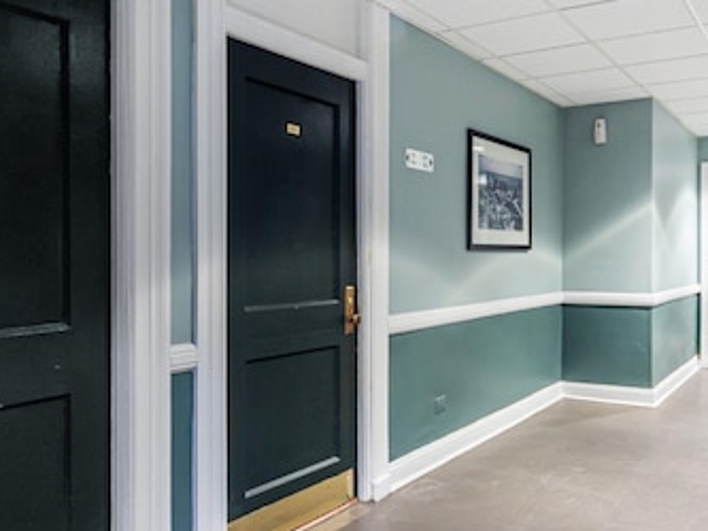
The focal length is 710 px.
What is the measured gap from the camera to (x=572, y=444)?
4703 millimetres

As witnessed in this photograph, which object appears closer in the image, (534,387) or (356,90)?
(356,90)

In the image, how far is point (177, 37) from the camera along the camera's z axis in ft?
9.07

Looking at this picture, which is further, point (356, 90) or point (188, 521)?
point (356, 90)

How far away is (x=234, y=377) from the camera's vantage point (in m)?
3.00

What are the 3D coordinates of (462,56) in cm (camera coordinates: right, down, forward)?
(72, -137, 467)

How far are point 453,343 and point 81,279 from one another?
8.62ft

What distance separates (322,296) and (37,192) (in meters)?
1.43

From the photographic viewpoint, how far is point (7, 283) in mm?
2288

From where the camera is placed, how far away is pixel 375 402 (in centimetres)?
376

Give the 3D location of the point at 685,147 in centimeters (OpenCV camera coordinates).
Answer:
(345, -123, 712)

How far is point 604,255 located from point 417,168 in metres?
2.68

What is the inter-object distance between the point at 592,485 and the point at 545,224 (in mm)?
2627

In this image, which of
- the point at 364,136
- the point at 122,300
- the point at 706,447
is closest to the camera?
the point at 122,300

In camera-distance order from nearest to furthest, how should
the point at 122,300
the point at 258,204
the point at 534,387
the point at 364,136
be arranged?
the point at 122,300 < the point at 258,204 < the point at 364,136 < the point at 534,387

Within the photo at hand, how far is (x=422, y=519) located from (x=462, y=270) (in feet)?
5.71

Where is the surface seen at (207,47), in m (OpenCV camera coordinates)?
(-0.55, -0.83, 2.84)

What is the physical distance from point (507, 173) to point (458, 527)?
277 cm

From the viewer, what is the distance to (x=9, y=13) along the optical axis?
231 centimetres

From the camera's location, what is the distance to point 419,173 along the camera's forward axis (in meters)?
4.21

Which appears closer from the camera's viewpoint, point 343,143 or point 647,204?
point 343,143

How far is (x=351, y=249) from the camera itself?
365cm

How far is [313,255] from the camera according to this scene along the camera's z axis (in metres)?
3.42
